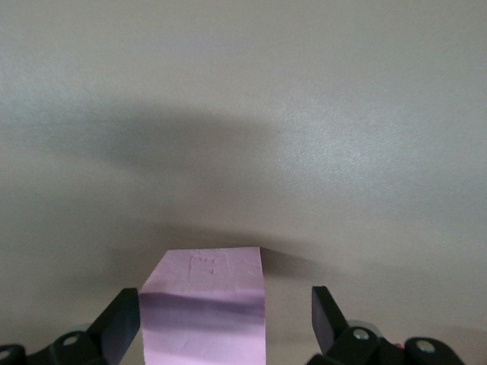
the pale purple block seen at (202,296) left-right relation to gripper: left
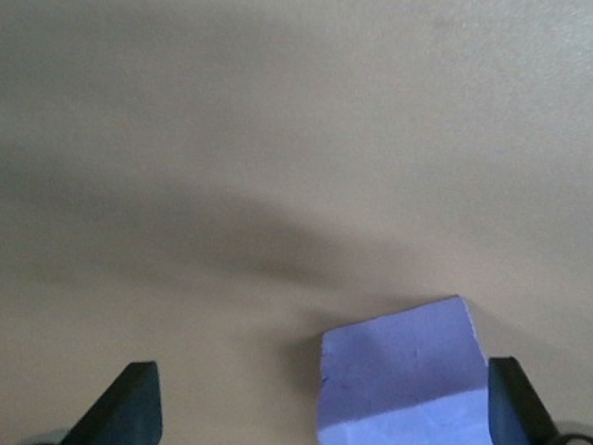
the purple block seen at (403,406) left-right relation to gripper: right
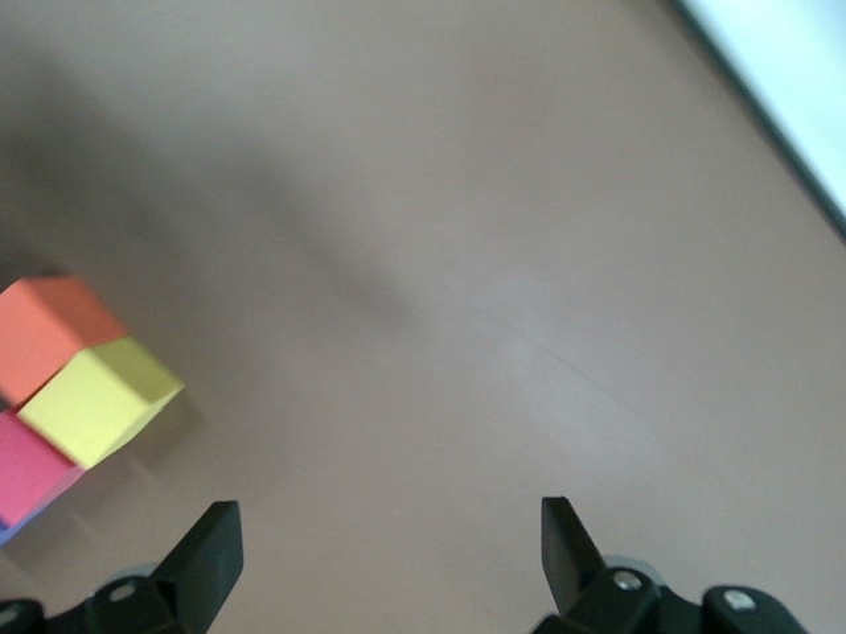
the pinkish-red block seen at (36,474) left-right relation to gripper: left
